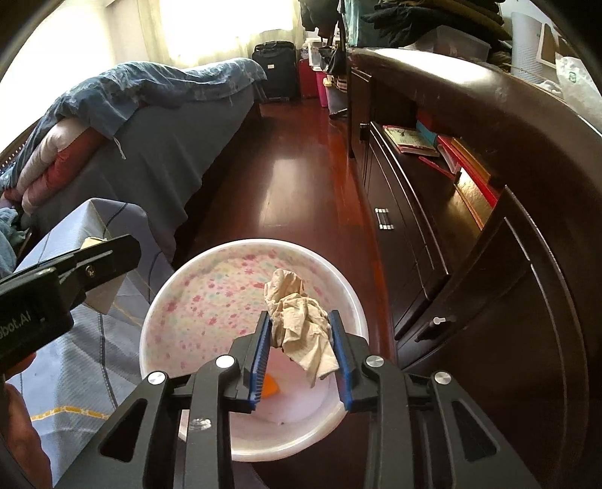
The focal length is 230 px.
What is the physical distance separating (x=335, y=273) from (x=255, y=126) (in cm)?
183.2

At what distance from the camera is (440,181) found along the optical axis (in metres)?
0.41

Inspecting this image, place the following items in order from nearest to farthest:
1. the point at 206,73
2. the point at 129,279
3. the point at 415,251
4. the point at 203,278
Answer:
the point at 203,278
the point at 129,279
the point at 415,251
the point at 206,73

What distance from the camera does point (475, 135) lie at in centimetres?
16.3

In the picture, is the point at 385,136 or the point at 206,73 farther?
the point at 206,73

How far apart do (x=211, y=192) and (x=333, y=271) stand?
1035mm

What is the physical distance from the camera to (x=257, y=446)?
13.5cm

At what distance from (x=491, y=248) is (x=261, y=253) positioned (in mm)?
248

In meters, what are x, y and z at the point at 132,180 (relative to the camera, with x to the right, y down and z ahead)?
(-0.444, -0.211, 0.478)

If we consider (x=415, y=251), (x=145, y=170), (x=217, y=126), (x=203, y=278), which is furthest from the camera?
(x=217, y=126)

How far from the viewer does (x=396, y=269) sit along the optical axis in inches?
20.46

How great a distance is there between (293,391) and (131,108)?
76.7 cm

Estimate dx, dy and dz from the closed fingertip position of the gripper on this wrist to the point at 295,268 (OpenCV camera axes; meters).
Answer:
(-0.004, -0.025, 0.130)

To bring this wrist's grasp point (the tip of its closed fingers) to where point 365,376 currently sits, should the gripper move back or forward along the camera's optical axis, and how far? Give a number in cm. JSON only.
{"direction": "back", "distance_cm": 5.7}

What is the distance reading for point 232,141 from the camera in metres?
1.36

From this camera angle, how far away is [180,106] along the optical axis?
2.063 ft

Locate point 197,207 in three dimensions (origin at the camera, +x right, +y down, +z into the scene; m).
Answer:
(-0.473, -0.240, 0.998)

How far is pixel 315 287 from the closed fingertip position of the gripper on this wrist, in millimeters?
131

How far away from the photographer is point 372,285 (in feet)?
2.29

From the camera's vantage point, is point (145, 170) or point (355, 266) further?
point (355, 266)

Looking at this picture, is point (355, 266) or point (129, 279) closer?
point (129, 279)

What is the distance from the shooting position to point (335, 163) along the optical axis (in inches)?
45.93

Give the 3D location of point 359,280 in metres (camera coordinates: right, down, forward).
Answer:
(0.195, 0.070, 0.714)

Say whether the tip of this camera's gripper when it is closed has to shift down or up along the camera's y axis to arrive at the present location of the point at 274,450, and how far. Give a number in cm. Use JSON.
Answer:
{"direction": "down", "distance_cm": 10.3}

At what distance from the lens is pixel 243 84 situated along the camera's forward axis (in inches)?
45.06

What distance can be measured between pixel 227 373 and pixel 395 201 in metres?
0.52

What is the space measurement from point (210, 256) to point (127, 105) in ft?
1.77
